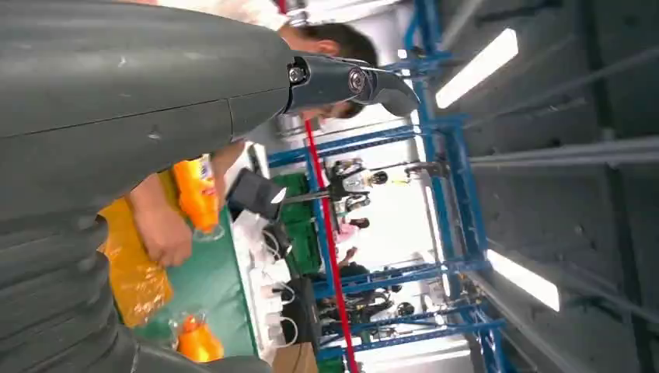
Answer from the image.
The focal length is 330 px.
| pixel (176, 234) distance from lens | 53.0cm. |
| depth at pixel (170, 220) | 52.8cm. |
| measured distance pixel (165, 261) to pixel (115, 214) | 10.8cm. |
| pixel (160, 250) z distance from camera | 50.8cm. |
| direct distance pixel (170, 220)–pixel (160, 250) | 4.9cm. |
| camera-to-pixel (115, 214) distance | 46.8cm. |
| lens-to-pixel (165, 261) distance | 52.7cm. |
